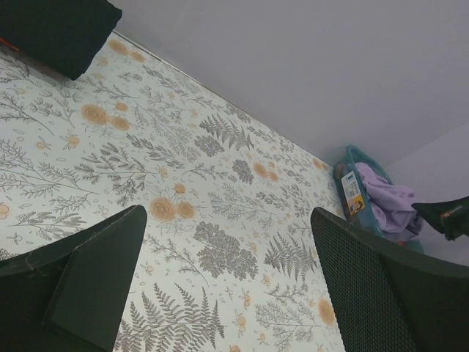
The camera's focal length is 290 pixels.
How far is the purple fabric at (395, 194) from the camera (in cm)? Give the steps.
True size ≈ 12.0 cm
Opposite edges: (370, 204), (412, 189)
Apparent size = sqrt((412 - 370)^2 + (204 - 189)^2) = 45 px
Distance = focal length * true size / apparent size = 290 * 12.0 / 45 = 77.3 cm
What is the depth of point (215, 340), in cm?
37.2
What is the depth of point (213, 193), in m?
0.517
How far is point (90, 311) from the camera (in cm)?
9.3
